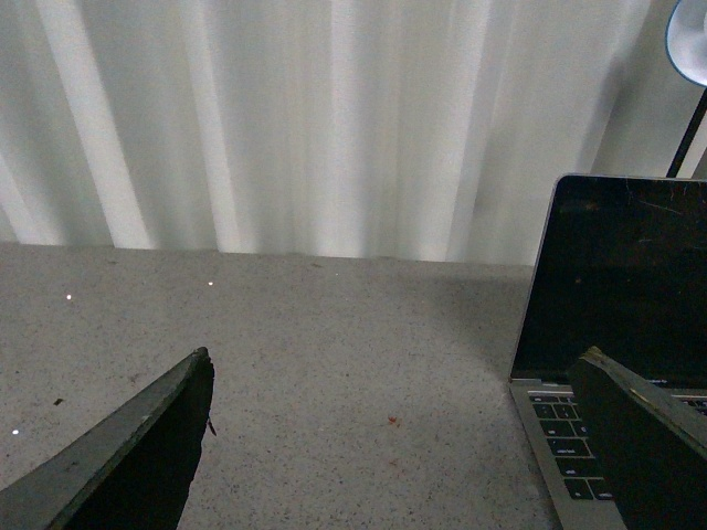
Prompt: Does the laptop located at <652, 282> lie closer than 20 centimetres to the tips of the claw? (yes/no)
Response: No

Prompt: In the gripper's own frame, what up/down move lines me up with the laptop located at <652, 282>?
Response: Down 12.8 centimetres

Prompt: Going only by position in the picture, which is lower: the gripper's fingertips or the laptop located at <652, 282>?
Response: The gripper's fingertips

